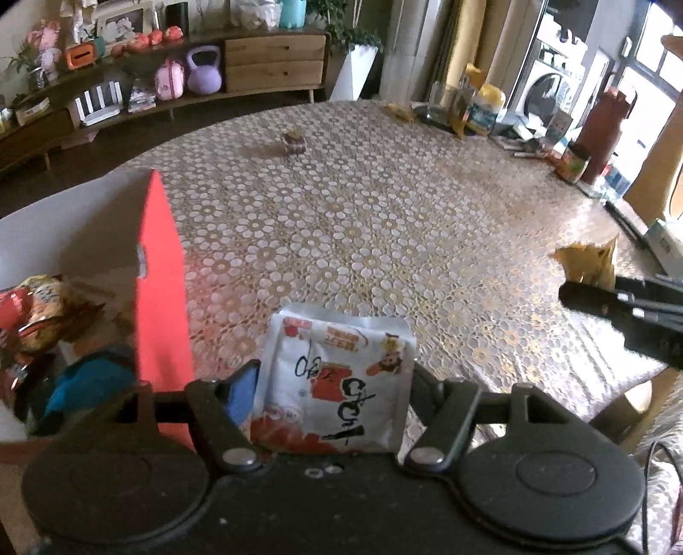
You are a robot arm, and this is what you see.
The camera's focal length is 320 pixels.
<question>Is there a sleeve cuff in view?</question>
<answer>no</answer>
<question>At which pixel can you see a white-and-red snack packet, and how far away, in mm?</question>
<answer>(337, 380), 132 mm</answer>
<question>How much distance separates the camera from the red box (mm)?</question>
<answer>208 mm</answer>
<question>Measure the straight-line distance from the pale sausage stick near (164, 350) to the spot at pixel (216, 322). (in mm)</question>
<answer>no pale sausage stick in this image</answer>
